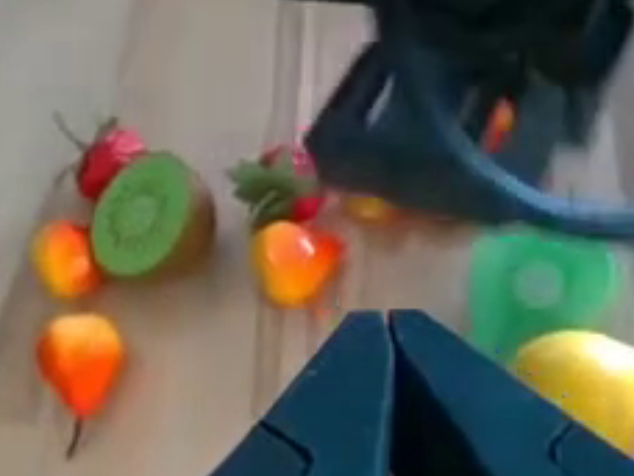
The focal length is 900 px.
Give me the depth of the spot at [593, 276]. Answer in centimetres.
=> 31.1 centimetres
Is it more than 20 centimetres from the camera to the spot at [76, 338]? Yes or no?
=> yes
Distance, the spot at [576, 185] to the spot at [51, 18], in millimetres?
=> 266 millimetres
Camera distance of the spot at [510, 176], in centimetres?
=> 18.8 centimetres
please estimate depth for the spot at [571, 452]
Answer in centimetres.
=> 6.9 centimetres
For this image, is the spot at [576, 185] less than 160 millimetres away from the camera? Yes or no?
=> no
